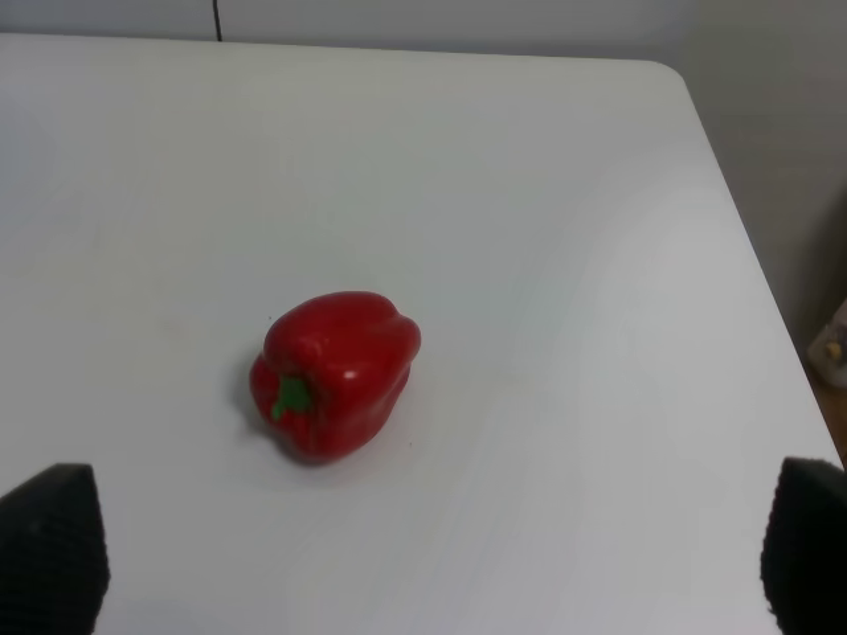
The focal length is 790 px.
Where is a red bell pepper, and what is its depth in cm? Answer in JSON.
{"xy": [331, 371], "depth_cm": 36.7}
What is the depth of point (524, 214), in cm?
54.5
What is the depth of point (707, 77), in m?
0.731
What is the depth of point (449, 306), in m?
0.485
